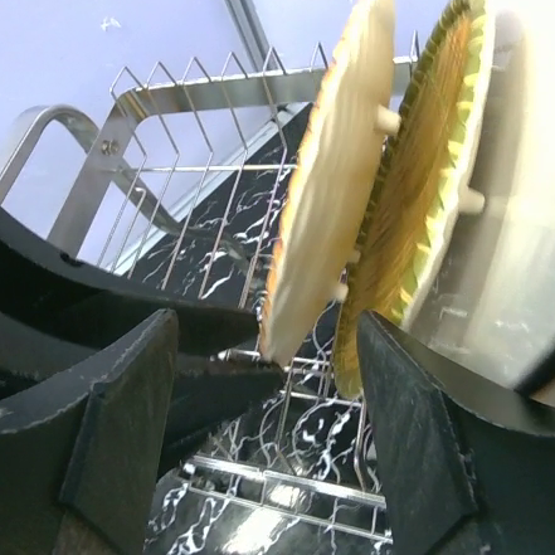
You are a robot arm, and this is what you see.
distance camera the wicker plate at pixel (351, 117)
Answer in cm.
Approx. 14.7 centimeters
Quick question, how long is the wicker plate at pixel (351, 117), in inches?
Approx. 5.1 inches
